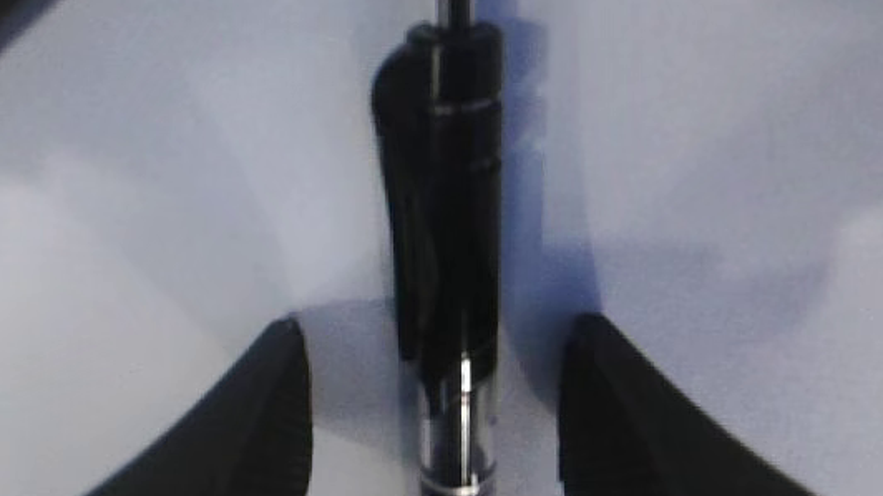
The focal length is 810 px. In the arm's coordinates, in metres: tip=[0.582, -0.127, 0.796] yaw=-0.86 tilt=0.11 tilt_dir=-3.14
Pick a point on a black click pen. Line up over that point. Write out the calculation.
Black click pen: pixel (443, 302)
Where the gripper would land: (430, 342)
Offset right in the image ≈ 0.002 m
Offset up in the image ≈ 0.015 m
Image right, in the arm's axes = (cos(yaw), sin(yaw)) = (cos(-0.86), sin(-0.86)) = (0.652, -0.758)
Image up, in the arm's axes = (-sin(yaw), cos(yaw)) = (0.758, 0.652)
Move = offset right · image right + offset up · image up = 0.002 · (0.652, -0.758) + 0.015 · (0.758, 0.652) = (0.013, 0.008) m
New position = tip + move = (0.582, -0.127) + (0.013, 0.008) = (0.595, -0.119) m
Distance to move = √(0.013² + 0.008²) = 0.015 m
Lined up to begin with (within 0.02 m)? 0.015 < 0.02, so yes
